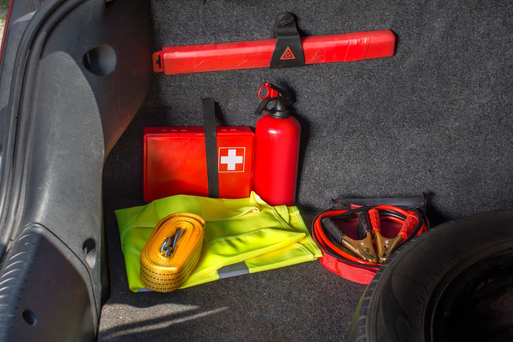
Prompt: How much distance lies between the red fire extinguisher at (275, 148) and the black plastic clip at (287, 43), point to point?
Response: 22.9 centimetres

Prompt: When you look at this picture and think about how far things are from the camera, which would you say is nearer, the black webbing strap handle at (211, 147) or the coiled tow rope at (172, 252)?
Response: the coiled tow rope

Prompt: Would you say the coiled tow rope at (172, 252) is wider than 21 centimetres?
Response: no

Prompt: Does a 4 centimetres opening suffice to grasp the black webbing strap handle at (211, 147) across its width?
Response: yes

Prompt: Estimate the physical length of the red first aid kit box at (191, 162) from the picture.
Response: 25.1 centimetres

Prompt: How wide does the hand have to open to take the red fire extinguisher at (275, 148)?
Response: 9.7 centimetres

